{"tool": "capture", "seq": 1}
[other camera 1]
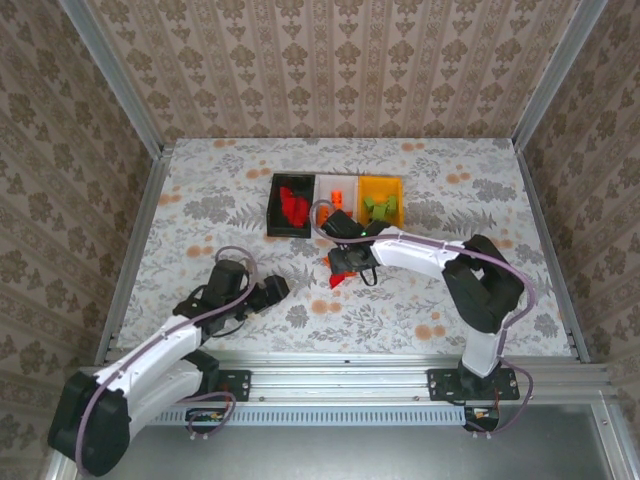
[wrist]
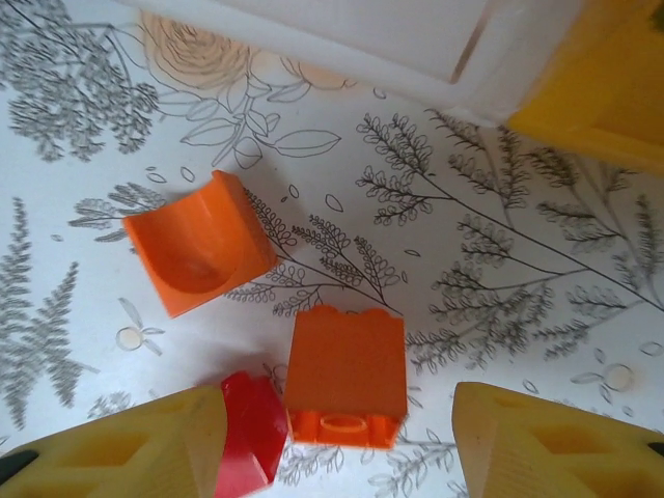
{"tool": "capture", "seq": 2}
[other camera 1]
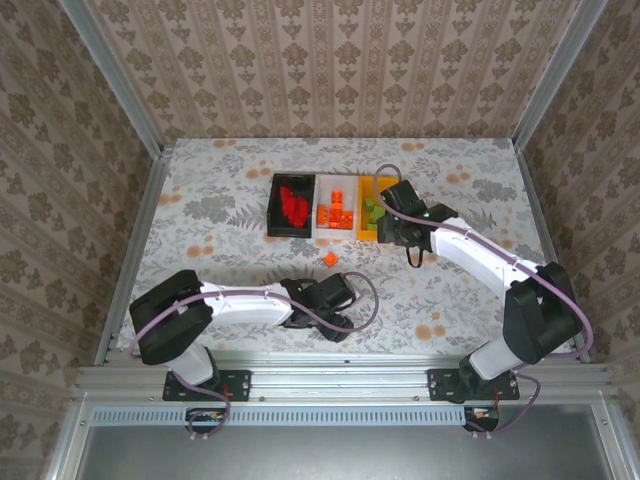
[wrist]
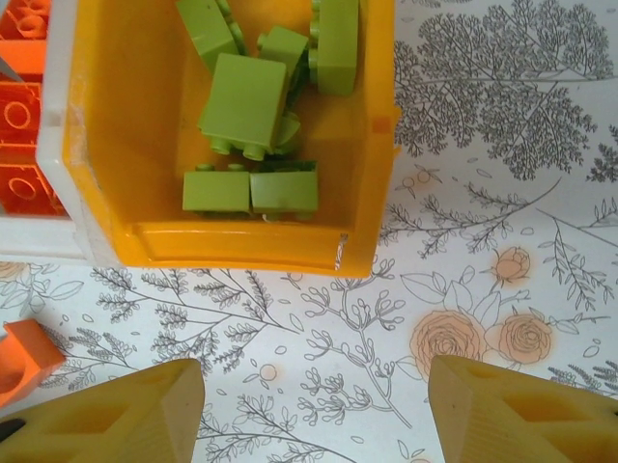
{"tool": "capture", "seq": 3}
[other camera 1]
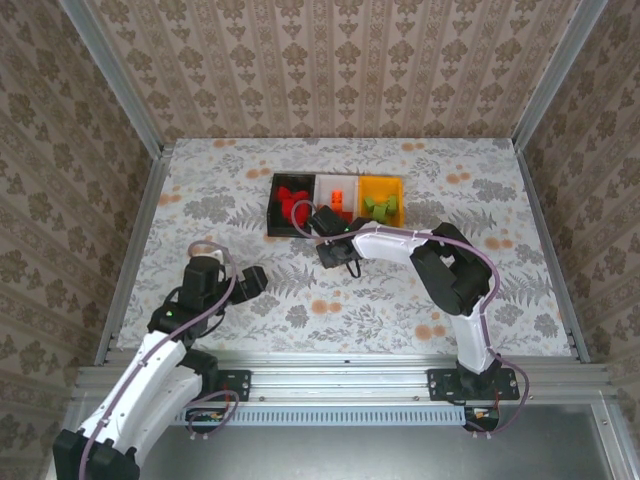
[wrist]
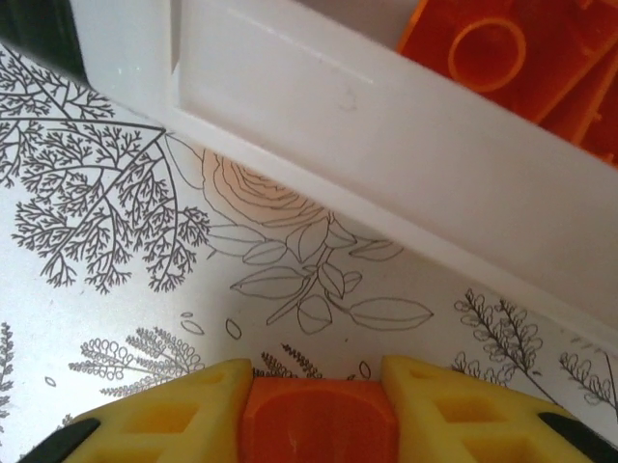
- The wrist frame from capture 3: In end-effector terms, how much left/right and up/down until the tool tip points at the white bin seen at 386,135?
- Right 0.9cm, up 6.2cm
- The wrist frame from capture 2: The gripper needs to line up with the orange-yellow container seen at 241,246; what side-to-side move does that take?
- Left 3.2cm
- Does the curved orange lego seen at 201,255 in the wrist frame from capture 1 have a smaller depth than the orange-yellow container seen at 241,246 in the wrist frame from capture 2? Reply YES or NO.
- YES
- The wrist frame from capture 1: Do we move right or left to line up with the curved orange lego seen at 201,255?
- Left
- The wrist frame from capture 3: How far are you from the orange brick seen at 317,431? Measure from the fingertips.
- 1.5cm
